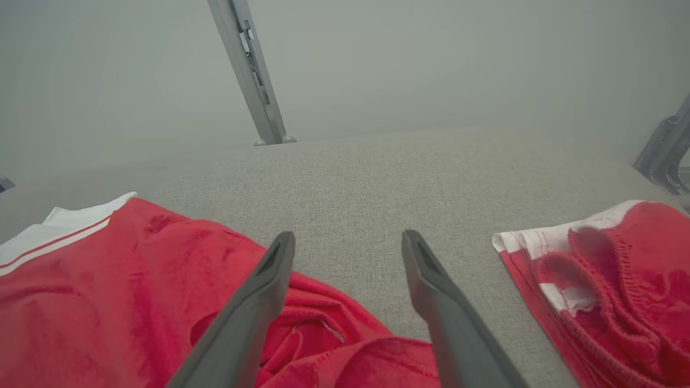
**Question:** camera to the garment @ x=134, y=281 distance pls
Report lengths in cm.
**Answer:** about 18.8 cm

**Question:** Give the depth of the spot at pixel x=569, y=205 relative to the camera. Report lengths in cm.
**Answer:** about 25.0 cm

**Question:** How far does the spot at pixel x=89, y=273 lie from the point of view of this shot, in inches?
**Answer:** about 8.0 in

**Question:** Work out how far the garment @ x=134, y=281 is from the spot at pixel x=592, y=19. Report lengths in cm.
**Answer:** about 81.5 cm

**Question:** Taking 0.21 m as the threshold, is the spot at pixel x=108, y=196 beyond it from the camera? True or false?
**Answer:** true

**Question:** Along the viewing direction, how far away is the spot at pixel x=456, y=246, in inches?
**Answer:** about 8.9 in

